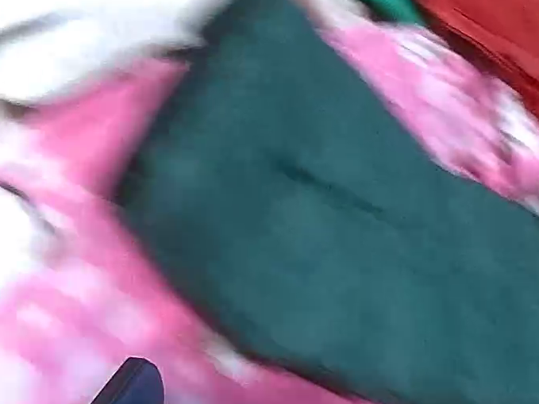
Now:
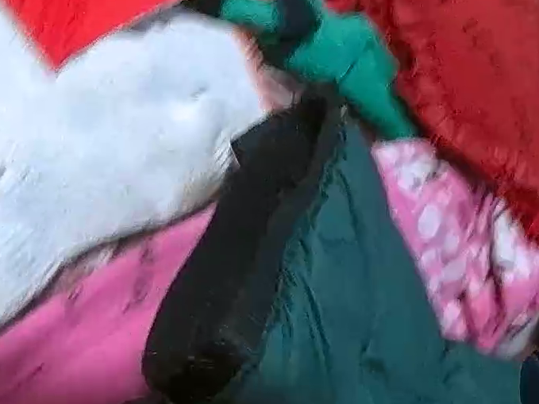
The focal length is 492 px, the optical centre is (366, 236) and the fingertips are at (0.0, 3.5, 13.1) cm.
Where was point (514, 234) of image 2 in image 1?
[525, 118]
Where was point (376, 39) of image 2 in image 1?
out of view
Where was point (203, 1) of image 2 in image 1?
out of view
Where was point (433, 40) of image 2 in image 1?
out of view
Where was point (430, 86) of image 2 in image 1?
out of view
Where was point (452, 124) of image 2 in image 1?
[457, 16]
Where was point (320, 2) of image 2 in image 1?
out of view
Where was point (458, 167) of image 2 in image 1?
[465, 53]
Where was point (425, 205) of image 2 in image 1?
[430, 80]
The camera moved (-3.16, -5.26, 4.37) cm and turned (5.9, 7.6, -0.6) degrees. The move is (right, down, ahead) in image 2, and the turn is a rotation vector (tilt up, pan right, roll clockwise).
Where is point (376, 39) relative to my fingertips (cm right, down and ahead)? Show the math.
Same point in image 1: out of view, so can't triangulate
Depth by eye: about 27.1 cm
Right of the camera: about 0.6 cm
Down from the camera: about -11.5 cm
Offset = (right, down, depth) - fingertips = (0.6, -11.5, 27.1) - (0.0, 3.5, 13.1) = (0.6, -15.0, 14.0) cm
If I closed now, would that point be between the fingertips? no
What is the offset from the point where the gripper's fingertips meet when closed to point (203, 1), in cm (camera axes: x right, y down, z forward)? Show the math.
Same point in image 1: out of view, so can't triangulate
Depth by eye: about 17.4 cm
Right of the camera: about -6.5 cm
Down from the camera: about -9.5 cm
Offset = (right, down, depth) - fingertips = (-6.5, -9.5, 17.4) - (0.0, 3.5, 13.1) = (-6.5, -13.0, 4.3) cm
If I closed now, would that point be between the fingertips? no
